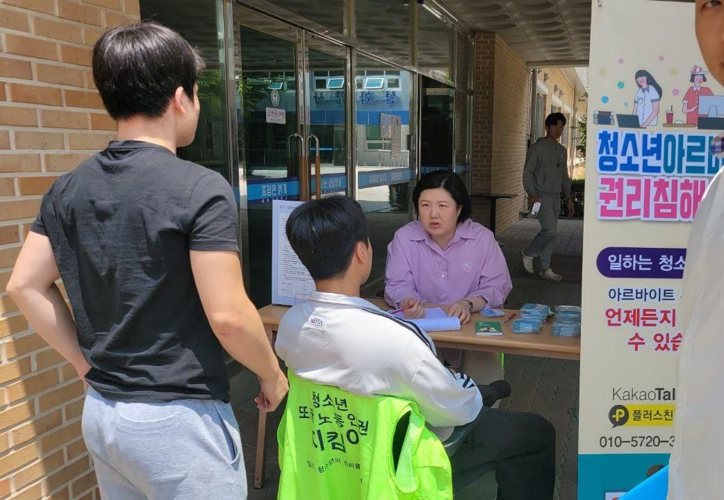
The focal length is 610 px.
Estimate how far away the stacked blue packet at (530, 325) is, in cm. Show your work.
Edges: (512, 322), (544, 325)
Real size ≈ 13.6 cm
Apparent size = √((544 − 512)² + (325 − 322)²) = 32 px
Distance = focal length × real size / apparent size = 610 × 13.6 / 32 = 259.2 cm
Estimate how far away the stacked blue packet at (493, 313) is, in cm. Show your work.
Edges: (480, 312), (504, 314)
Real size ≈ 11.4 cm
Apparent size = √((504 − 480)² + (314 − 312)²) = 24 px
Distance = focal length × real size / apparent size = 610 × 11.4 / 24 = 289.8 cm
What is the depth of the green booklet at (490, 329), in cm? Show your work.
Edges: (475, 328), (502, 328)
Real size ≈ 11.6 cm
Apparent size = 502 − 475 = 27 px
Distance = focal length × real size / apparent size = 610 × 11.6 / 27 = 262.1 cm
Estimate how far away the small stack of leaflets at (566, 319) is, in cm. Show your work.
Edges: (565, 305), (565, 337)
Real size ≈ 13.5 cm
Apparent size = 337 − 305 = 32 px
Distance = focal length × real size / apparent size = 610 × 13.5 / 32 = 257.3 cm
